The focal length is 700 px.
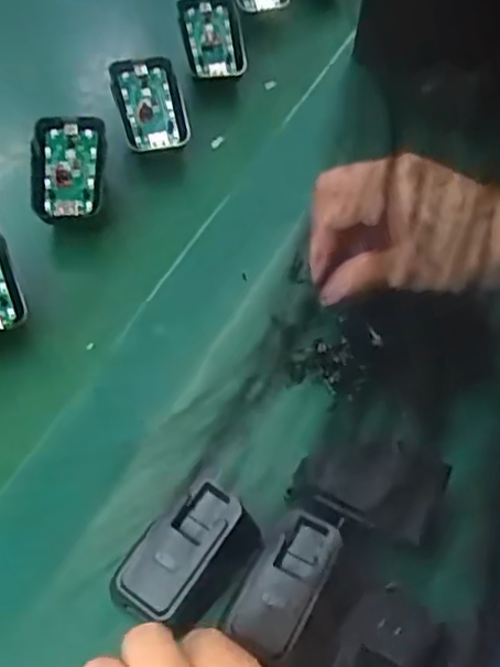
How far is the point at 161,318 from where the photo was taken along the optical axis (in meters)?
0.409

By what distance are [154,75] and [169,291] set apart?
0.166m

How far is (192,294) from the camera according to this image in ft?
1.411

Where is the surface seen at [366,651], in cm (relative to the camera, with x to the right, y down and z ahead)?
(4.8, 13.0, 27.1)

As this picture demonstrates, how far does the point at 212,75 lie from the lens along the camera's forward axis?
53.3 cm

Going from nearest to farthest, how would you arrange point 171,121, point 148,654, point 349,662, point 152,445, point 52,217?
point 148,654, point 349,662, point 152,445, point 52,217, point 171,121

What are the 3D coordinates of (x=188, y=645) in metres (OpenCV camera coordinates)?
(-0.022, 0.111, 0.238)

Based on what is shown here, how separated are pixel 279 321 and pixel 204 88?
7.99 inches

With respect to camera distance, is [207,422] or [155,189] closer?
[207,422]

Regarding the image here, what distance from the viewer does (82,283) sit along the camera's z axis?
0.456 m

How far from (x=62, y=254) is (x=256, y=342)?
5.46 inches

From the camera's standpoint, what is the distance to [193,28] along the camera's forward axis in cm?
55.1

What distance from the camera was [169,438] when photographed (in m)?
0.371

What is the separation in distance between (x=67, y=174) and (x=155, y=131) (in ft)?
0.225

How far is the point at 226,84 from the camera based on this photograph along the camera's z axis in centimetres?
53.5

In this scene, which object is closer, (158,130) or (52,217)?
(52,217)

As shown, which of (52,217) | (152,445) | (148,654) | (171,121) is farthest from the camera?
(171,121)

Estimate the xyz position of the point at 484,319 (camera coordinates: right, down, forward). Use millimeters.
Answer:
(126, -7, 379)

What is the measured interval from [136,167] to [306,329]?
16.5 cm

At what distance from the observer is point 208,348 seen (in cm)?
39.9

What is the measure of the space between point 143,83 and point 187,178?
0.070m

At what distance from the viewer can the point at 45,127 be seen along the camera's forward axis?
46.7 cm

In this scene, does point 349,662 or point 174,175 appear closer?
point 349,662
